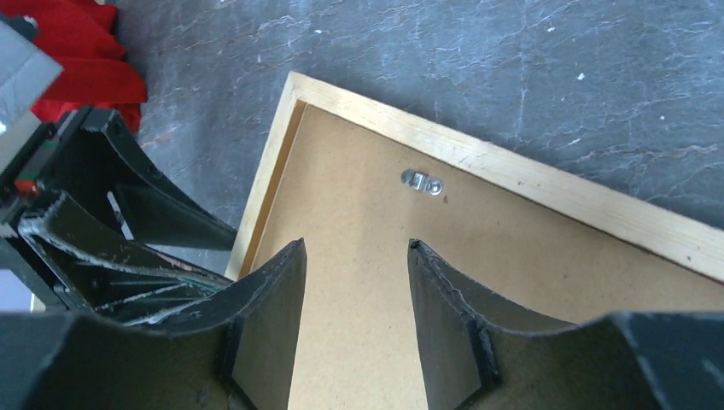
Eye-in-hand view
Of the spot at (44,26) and the spot at (451,213), the one nearer the lens is the spot at (451,213).
From the viewpoint of this photo, the spot at (660,53) is 139 millimetres away.
The 3D distance between the spot at (147,225) and the spot at (649,200) comes to 271 millimetres.
From the camera's viewpoint, the closer of the spot at (147,225) and the spot at (389,130) is the spot at (389,130).
From where the picture was taken, the spot at (630,50) is about 145 millimetres away.
The spot at (649,200) is at a depth of 140 millimetres.
The 3D distance between the spot at (389,130) and the spot at (630,50) comes to 104 millimetres.
The spot at (451,213) and the spot at (44,26) are 384 millimetres apart.
